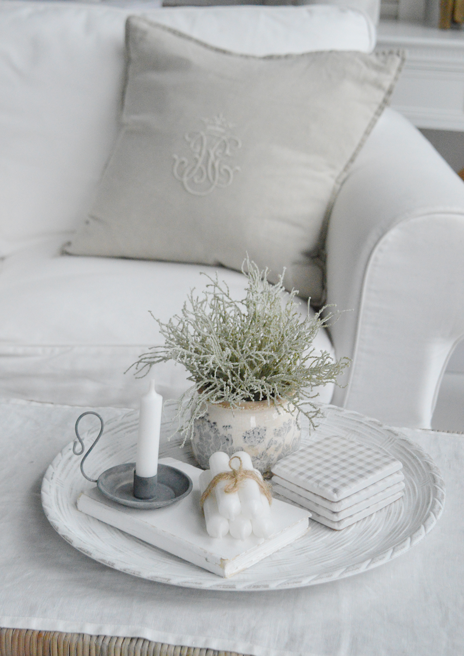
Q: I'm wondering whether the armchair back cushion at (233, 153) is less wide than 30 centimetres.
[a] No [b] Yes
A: a
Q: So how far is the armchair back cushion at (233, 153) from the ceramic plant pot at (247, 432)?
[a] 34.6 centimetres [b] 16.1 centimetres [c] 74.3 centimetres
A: c
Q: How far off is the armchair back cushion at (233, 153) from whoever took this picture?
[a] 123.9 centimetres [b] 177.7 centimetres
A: b
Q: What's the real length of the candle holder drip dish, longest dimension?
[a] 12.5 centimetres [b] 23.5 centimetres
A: a
